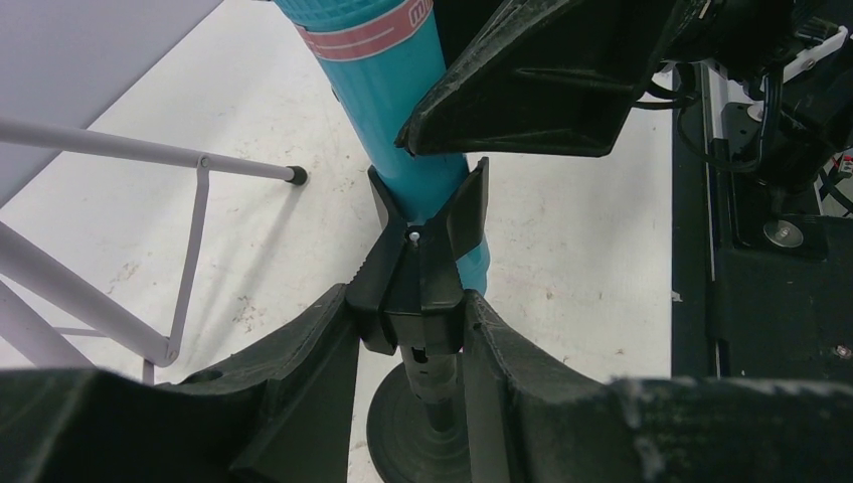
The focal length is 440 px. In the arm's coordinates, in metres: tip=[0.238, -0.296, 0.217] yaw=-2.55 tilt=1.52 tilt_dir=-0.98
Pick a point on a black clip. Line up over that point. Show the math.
Black clip: at (427, 253)
Where the gripper would land: (409, 296)
Offset right in the image ≈ 0.008 m
Offset up in the image ≈ 0.006 m
Image right, in the arm's axes = (cos(yaw), sin(yaw)) = (cos(-2.55), sin(-2.55)) = (-0.830, -0.558)
Image up, in the arm's axes = (-sin(yaw), cos(yaw)) = (0.558, -0.830)
Move = offset right · image right + offset up · image up = 0.008 · (-0.830, -0.558) + 0.006 · (0.558, -0.830) = (-0.003, -0.009) m
New position = tip + move = (0.238, -0.296) + (-0.003, -0.009) = (0.235, -0.305) m
Distance to move = √((-0.003)² + (-0.009)²) = 0.009 m
Lined up before moving (within 0.02 m)? 0.009 < 0.02, so yes
